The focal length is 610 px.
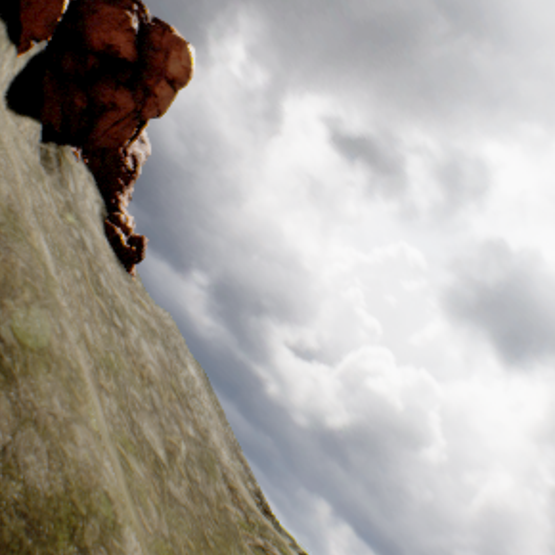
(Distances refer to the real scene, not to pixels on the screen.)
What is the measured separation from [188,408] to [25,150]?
13932 millimetres

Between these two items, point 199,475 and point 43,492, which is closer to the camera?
point 43,492

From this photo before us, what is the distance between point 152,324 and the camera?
1251 inches

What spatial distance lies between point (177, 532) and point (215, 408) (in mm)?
49672

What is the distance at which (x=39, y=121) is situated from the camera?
82.3ft

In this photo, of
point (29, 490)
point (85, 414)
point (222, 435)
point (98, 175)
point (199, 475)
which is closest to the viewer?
point (29, 490)

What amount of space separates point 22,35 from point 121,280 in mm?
11909

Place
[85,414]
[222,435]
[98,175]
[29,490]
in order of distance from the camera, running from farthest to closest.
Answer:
[222,435] → [98,175] → [85,414] → [29,490]

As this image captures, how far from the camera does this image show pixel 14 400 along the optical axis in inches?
521

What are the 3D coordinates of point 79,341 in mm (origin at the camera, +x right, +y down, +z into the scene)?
(-5939, 1612, 20833)

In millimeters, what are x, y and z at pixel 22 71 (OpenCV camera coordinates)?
(-9462, -7916, 23269)

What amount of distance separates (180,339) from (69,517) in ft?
156

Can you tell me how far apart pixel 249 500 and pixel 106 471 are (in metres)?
38.4

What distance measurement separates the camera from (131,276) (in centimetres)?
3246

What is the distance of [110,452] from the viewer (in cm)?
1807

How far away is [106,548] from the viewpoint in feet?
46.9

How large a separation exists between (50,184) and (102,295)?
4780mm

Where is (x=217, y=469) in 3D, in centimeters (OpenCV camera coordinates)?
(-238, 794, 3024)

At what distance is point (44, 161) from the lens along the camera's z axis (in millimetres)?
26025

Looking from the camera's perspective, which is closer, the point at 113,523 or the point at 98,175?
the point at 113,523

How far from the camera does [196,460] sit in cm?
2832

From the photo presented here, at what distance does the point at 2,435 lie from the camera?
1248 cm
